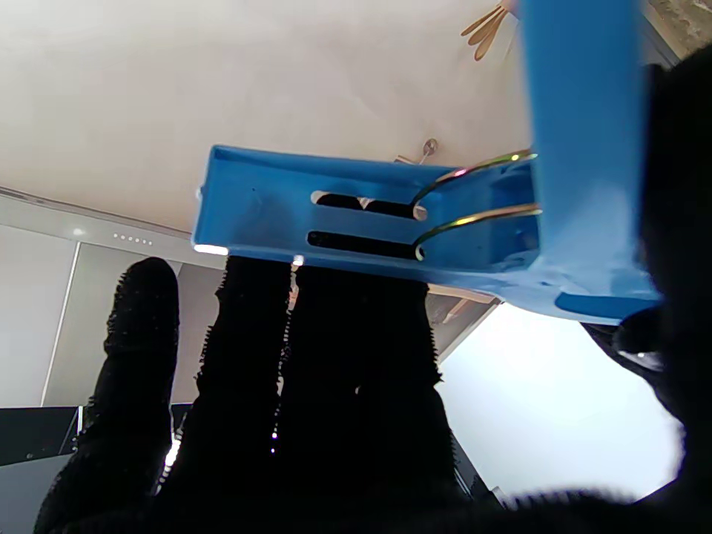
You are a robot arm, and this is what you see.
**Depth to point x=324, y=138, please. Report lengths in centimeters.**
67.6 centimeters

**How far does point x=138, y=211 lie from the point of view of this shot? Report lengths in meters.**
0.616 meters

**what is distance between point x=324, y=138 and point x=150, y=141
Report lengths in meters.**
0.274 meters

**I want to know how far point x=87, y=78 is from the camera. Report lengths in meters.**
0.483 meters

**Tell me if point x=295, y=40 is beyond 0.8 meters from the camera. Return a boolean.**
False

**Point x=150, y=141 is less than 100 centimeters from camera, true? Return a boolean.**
True

